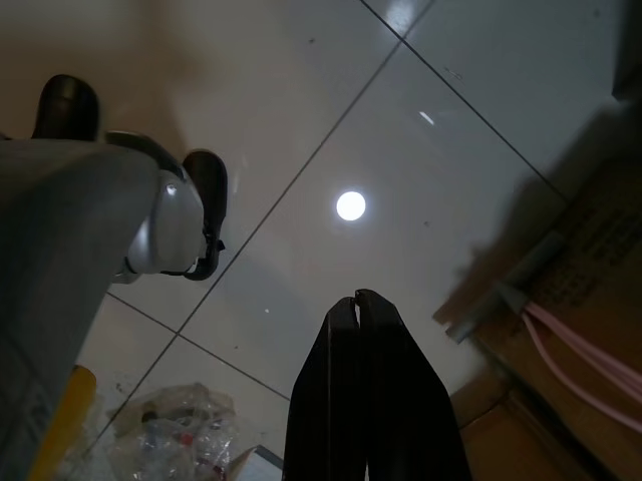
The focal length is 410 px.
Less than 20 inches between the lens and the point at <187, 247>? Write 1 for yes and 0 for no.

1

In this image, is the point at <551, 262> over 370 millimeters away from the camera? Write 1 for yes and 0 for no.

1

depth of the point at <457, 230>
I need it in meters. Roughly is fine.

roughly 0.67 meters

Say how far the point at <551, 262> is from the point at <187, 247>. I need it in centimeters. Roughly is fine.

roughly 55 centimeters

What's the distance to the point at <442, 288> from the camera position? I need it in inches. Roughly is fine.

roughly 28 inches

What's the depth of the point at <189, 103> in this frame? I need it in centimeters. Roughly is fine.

roughly 58 centimeters

